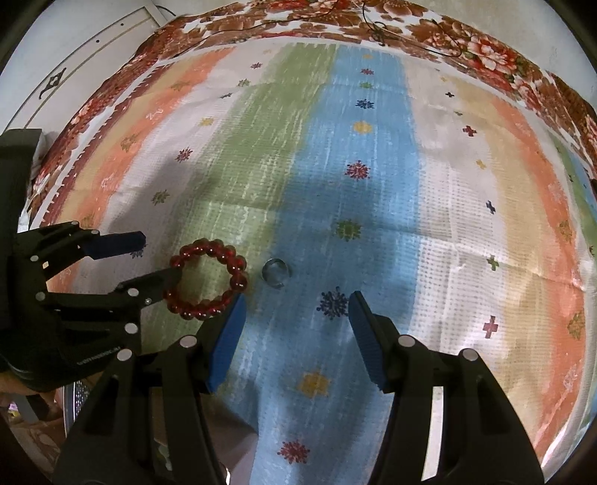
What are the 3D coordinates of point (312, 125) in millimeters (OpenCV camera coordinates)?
(15, -124, 224)

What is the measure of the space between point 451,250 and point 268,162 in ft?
0.596

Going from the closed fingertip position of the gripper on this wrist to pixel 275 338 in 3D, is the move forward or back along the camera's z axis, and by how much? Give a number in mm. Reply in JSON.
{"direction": "forward", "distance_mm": 19}

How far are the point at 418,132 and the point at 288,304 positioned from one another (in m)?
0.224

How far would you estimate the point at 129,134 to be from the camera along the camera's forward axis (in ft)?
0.871

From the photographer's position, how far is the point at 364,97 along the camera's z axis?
0.796ft

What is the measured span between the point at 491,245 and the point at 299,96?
0.276m

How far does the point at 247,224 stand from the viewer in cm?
18.4

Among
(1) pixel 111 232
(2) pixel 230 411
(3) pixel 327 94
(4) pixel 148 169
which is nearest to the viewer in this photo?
(2) pixel 230 411

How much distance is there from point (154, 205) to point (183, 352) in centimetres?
18.9

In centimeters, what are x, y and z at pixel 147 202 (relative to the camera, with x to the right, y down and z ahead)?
(-16.3, -4.2, 20.5)

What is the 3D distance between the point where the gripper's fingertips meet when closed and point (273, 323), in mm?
37

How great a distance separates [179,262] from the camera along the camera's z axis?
0.566 ft

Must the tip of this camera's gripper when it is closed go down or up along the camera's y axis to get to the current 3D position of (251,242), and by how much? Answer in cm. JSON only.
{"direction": "up", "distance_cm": 3.5}

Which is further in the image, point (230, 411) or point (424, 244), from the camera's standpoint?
point (424, 244)

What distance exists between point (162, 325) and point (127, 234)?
81 mm

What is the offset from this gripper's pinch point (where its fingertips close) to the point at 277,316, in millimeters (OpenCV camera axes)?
(-16, 16, 26)

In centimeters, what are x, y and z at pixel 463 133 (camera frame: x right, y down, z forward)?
(20.7, -13.6, 20.9)

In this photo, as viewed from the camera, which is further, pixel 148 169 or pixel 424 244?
pixel 148 169

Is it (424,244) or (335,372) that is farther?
(424,244)

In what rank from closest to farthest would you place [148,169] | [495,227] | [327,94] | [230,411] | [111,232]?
[230,411] → [495,227] → [111,232] → [148,169] → [327,94]

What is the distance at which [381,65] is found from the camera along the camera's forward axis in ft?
0.937

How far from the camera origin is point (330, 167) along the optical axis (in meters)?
0.198

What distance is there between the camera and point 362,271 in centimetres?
16.1

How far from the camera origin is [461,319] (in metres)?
0.138

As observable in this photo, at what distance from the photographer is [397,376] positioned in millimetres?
62

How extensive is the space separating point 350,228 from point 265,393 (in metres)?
0.138
